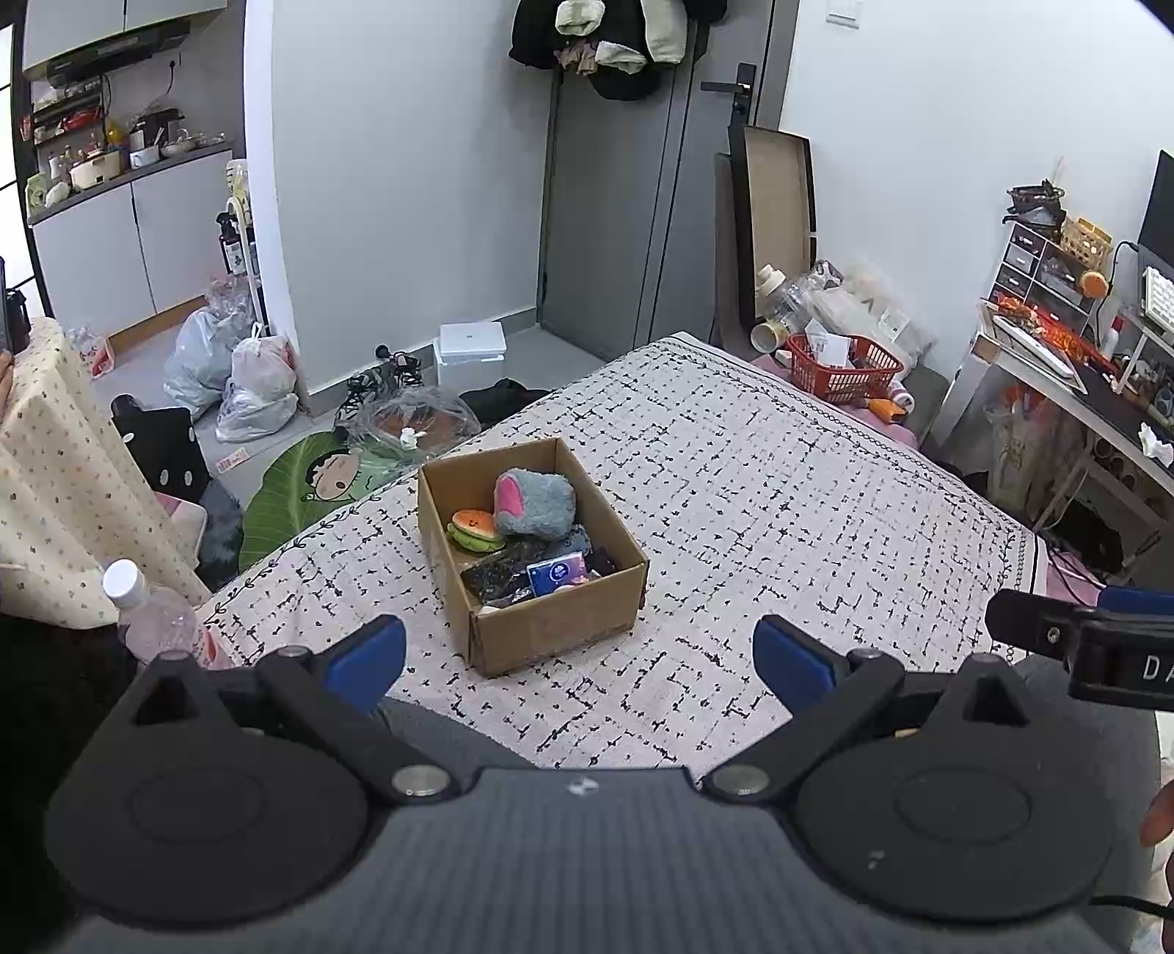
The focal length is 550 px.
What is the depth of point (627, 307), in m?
1.646
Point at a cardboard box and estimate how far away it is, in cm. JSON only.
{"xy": [499, 641], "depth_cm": 41.7}
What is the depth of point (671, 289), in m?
1.498
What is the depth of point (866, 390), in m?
0.862
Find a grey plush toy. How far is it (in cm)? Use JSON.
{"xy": [536, 505], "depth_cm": 50.6}
